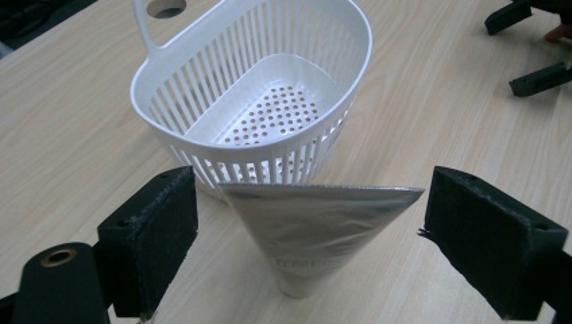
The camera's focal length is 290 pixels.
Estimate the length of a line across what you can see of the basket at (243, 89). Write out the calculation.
Physical size ≈ 12.5 cm
Edges: (131, 98), (354, 98)
Size in the image = 354 - 131 = 223 px
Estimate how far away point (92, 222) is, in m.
0.23
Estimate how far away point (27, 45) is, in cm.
33.2
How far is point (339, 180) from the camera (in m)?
0.25
